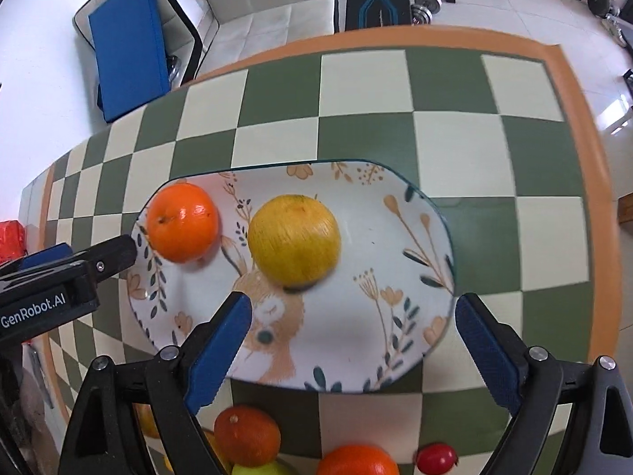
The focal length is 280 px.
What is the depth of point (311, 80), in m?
0.230
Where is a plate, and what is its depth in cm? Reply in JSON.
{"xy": [358, 330], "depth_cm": 18.0}
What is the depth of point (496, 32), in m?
0.221
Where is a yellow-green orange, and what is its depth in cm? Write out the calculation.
Position in the image: (293, 235)
Endpoints: (279, 195), (309, 284)
Size in the image = sqrt((309 - 279)**2 + (284 - 195)**2) = 94 px
Physical size ~ 5.4 cm
Distance = focal length * physical size / size in the image = 280 * 5.4 / 94 = 16.1 cm
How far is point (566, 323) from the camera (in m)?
0.167
